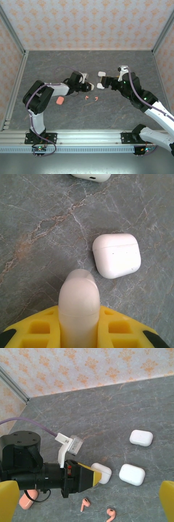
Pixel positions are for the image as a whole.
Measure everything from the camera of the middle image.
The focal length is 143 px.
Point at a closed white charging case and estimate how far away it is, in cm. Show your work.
Location: (78, 295)
Edge pixels: (58, 308), (99, 308)
Size in pixels = 99 − 58 = 41 px
True size ≈ 1.9 cm
Depth = focal length × true size ÷ size in pixels = 143 × 1.9 ÷ 41 = 6.6 cm
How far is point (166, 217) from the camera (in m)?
0.26
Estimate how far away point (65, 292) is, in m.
0.07
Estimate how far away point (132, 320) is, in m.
0.07
